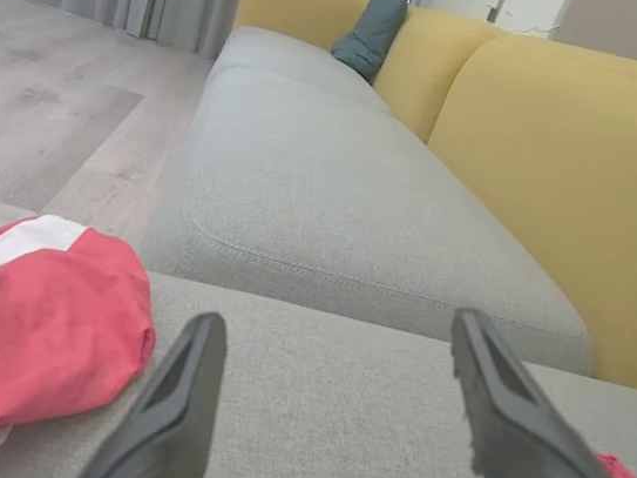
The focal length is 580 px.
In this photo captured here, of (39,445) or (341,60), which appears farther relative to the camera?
(341,60)

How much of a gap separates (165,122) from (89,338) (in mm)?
1927

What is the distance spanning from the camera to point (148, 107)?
218.3 cm

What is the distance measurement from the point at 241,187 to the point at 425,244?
23.5 cm

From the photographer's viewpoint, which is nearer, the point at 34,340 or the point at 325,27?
the point at 34,340

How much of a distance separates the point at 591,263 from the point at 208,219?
0.56 m

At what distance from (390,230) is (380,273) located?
0.08 metres

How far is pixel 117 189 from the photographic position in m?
1.43

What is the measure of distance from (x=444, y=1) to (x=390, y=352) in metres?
2.87

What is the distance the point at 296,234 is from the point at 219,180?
13.9 centimetres

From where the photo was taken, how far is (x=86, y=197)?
1.34 meters

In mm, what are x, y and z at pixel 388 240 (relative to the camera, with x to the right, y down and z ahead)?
(84, 2, 687)

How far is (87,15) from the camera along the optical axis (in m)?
3.44

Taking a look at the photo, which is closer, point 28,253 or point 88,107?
point 28,253

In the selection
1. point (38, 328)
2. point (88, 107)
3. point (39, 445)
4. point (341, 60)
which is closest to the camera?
point (39, 445)

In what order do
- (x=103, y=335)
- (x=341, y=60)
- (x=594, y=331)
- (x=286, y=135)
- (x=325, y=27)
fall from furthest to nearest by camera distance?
1. (x=325, y=27)
2. (x=341, y=60)
3. (x=286, y=135)
4. (x=594, y=331)
5. (x=103, y=335)

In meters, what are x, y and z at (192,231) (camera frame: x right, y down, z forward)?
(-0.131, -0.007, 0.609)

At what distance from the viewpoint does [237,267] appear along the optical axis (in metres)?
0.59

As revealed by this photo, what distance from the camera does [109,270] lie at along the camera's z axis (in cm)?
32.6

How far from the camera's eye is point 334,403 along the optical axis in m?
0.33

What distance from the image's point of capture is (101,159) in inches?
62.17

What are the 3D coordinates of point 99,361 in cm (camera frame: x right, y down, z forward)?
(-10.7, 6.0, 27.8)

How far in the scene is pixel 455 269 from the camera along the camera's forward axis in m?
0.69
